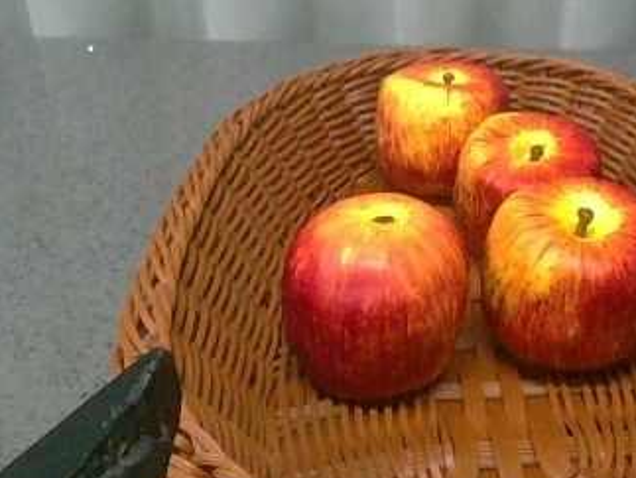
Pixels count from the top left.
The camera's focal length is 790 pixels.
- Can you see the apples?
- yep
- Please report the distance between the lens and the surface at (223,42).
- Estimated at 678 mm.
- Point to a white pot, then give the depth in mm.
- I don't see any white pot in this image.
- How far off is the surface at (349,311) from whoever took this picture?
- Looks like 259 mm.
